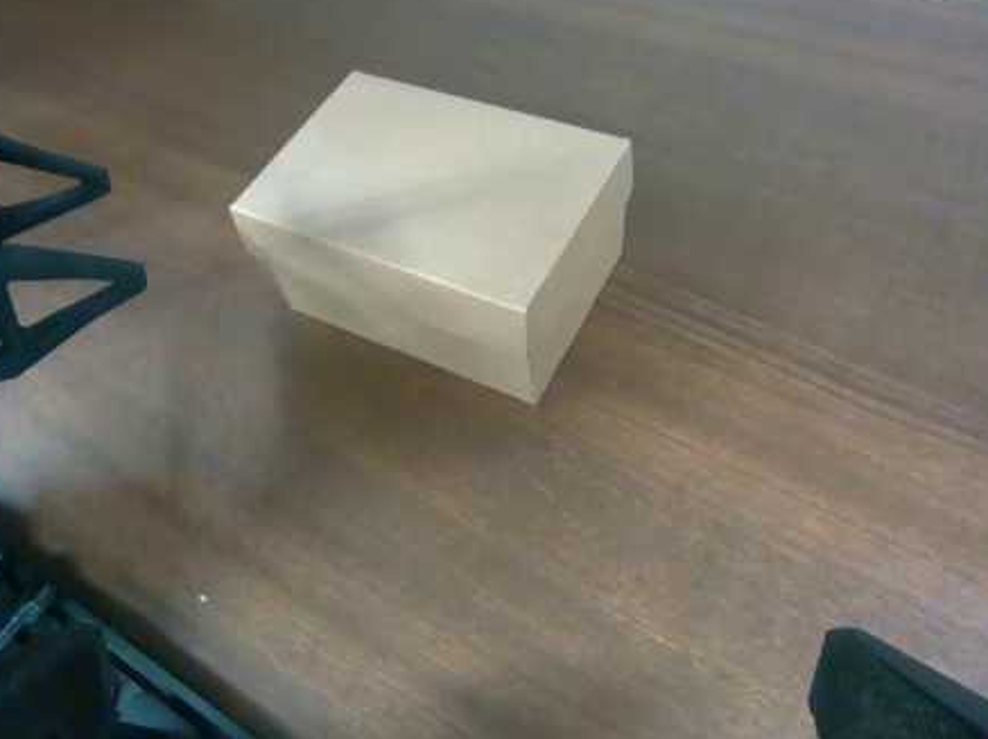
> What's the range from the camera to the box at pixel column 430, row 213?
41 cm
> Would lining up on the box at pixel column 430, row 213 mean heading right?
no
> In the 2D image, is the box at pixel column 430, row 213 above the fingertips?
yes
